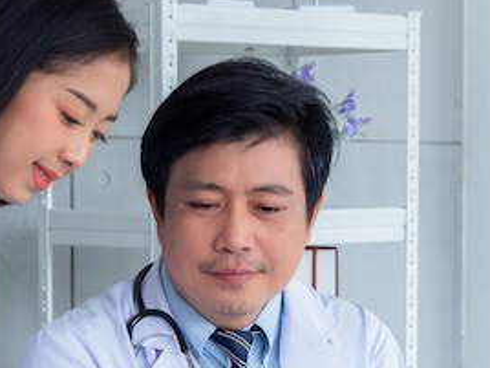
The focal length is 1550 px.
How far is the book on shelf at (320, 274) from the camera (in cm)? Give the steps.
Edge pixels: (331, 246), (331, 296)
Physical size ≈ 10.2 cm
Size in pixels = 296 - 246 = 50 px
Distance from the camera = focal length × physical size / size in pixels = 1550 × 10.2 / 50 = 316.2 cm
